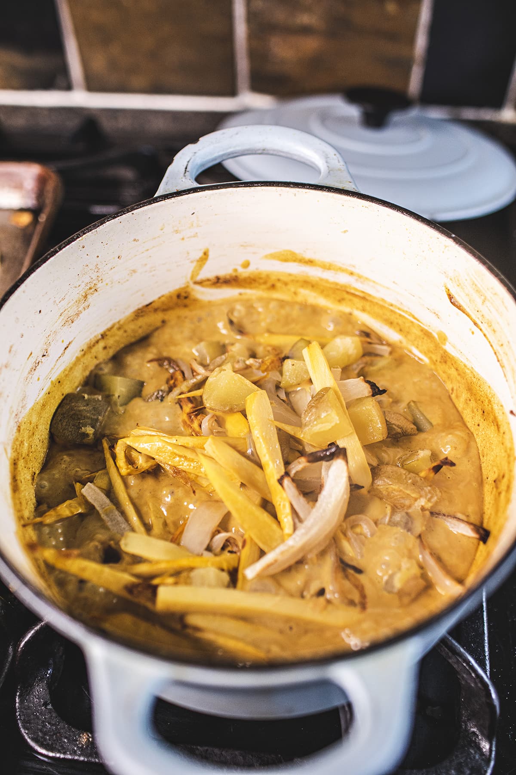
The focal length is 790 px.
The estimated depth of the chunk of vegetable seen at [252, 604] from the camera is 34.1 centimeters.
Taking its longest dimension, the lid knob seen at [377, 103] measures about 4.7 centimeters.
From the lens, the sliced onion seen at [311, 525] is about 36.4 centimeters away.
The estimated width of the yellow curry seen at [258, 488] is 22.6 centimeters.
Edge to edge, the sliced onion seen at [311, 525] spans 1.4 centimeters.
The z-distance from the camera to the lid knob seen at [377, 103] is 56.6 centimeters.
